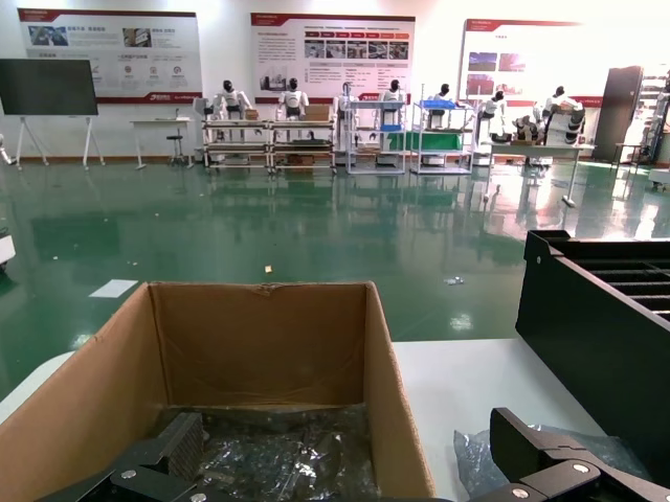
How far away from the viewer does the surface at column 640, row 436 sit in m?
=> 0.40 m
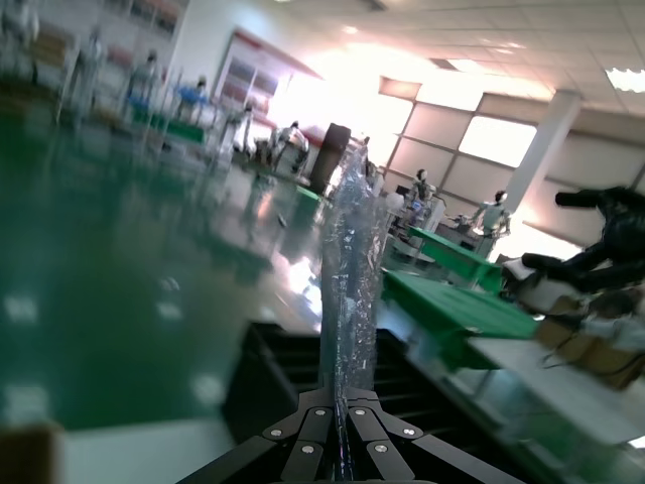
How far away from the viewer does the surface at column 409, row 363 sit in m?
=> 0.73 m
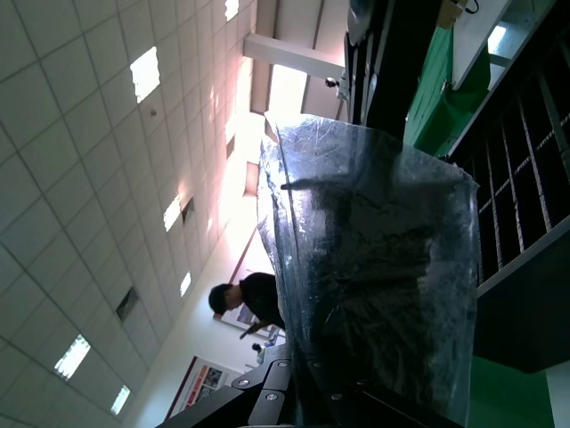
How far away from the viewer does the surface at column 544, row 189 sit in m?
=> 0.36 m
